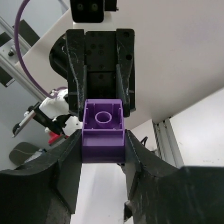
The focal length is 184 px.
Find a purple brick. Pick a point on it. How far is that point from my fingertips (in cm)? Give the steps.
Where the fingertips would meet: pixel (103, 134), depth ≈ 14.9 cm
Purple brick: pixel (103, 133), depth ≈ 13.5 cm
Forward = object depth − fingertip depth = 13.5 − 14.9 = -1.4 cm
Right of the fingertips ≈ 0.1 cm
Down from the fingertips ≈ -0.3 cm
Total distance = √(forward² + right² + down²) = √((-1.4)² + 0.1² + (-0.3)²) = 1.4 cm
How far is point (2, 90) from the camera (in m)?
2.228
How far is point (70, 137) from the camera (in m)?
0.121
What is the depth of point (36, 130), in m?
2.620
